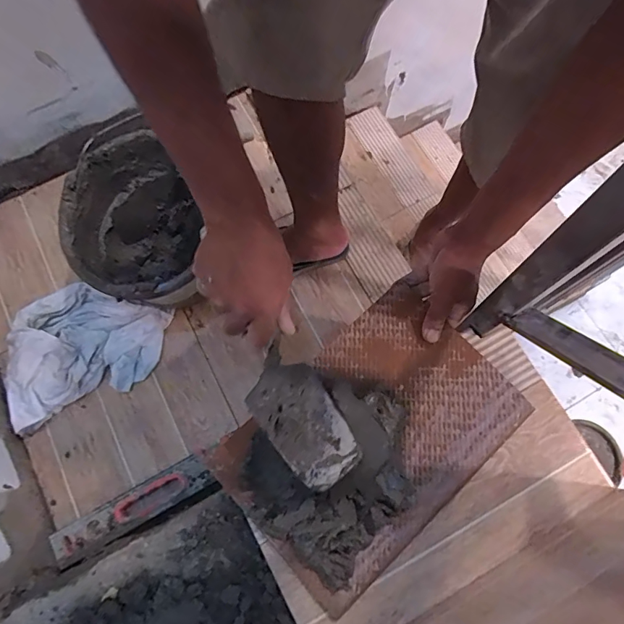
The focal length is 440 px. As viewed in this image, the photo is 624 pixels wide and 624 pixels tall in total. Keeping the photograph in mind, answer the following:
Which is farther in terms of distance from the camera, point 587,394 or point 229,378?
point 587,394

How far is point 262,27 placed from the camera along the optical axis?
0.433m

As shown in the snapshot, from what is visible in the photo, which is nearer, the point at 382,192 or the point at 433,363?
the point at 433,363

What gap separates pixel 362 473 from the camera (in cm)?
48.1

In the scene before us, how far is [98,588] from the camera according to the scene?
52.6 centimetres

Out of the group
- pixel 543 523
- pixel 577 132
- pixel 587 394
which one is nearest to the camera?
pixel 577 132

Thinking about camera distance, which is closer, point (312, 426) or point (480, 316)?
point (312, 426)

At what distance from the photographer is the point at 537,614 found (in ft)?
1.171

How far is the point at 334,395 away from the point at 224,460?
15.2 cm

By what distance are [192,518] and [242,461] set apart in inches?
4.45

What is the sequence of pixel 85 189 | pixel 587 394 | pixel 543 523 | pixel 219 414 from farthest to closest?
pixel 587 394, pixel 219 414, pixel 85 189, pixel 543 523

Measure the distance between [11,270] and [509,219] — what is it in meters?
0.935

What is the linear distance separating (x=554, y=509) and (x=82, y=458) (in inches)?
29.47

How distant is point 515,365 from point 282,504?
33.4 centimetres

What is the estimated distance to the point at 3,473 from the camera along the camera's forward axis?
692 millimetres

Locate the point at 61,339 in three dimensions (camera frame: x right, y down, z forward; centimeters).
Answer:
(-45.8, 5.1, 81.5)

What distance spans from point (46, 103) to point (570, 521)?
103.7cm

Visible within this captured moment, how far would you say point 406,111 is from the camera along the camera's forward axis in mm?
1381

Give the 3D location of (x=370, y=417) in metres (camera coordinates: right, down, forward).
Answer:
(0.068, 0.122, 0.501)

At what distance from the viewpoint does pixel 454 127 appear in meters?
1.671

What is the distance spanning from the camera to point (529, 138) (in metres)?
0.438

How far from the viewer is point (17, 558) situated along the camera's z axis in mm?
622

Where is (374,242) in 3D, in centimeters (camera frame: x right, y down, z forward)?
(12.5, -13.6, 87.6)
